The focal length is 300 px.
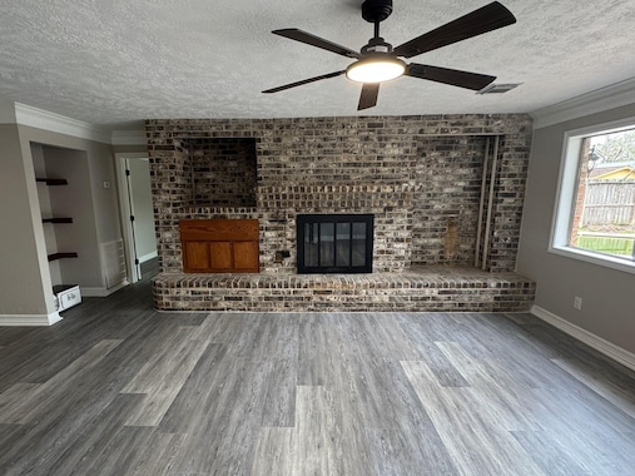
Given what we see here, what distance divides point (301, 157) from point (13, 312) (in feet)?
12.9

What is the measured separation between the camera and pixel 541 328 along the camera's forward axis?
3449 mm

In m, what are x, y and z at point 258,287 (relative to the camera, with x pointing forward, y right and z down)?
(3.82, -0.78, 0.65)

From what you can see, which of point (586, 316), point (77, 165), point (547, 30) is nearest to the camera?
point (547, 30)

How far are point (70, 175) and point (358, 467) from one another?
16.0 feet

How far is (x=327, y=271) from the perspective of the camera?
14.1 ft

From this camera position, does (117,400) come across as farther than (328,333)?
No

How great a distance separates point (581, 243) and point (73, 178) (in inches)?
250

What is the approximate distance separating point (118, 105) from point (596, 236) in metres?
5.15

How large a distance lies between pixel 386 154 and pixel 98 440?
4.07 meters

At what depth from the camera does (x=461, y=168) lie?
464 centimetres

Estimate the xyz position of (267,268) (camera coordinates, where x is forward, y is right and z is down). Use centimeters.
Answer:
(425, -74, 45)

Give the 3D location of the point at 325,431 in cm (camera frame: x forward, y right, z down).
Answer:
(187, 4, 123)

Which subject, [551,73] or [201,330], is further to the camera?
[201,330]

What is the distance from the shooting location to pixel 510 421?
6.64 ft

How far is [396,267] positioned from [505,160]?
195 centimetres

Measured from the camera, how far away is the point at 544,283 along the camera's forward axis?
377 cm

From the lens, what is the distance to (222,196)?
452cm

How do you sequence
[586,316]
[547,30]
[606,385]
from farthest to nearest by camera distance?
[586,316] → [606,385] → [547,30]

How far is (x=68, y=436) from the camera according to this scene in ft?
5.73

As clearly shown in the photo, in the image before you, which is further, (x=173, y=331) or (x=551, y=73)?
(x=173, y=331)

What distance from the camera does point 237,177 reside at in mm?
4509

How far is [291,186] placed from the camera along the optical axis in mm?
4128
